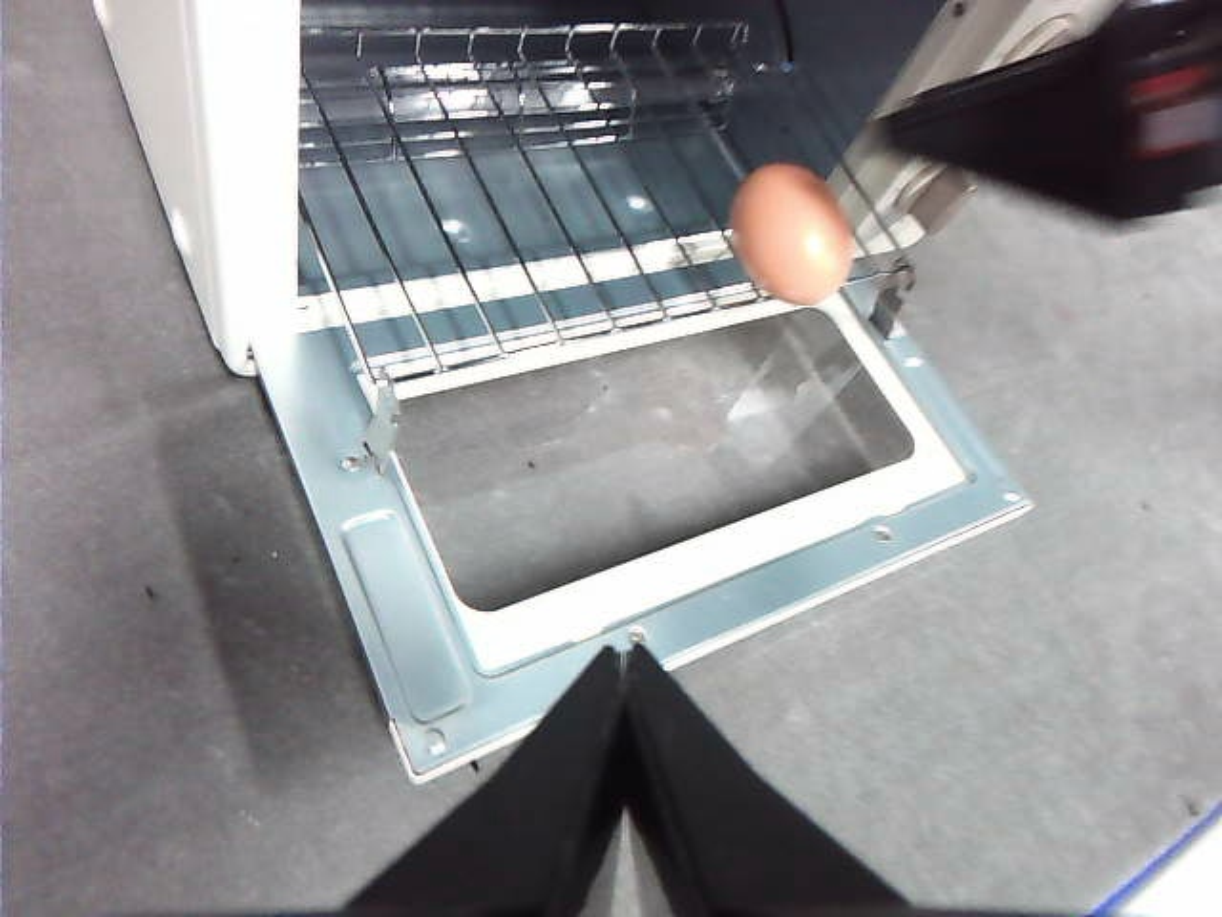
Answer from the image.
Would the egg go between two walls 20mm apart? Format: JSON -> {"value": false}
What's the camera depth reading for the egg? Report lengths in millimeters. Format: JSON -> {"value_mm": 311}
I need the actual distance from the table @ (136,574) to the egg @ (789,234), not the on-screen one. Report lengths in millimeters. Format: JSON -> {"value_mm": 256}
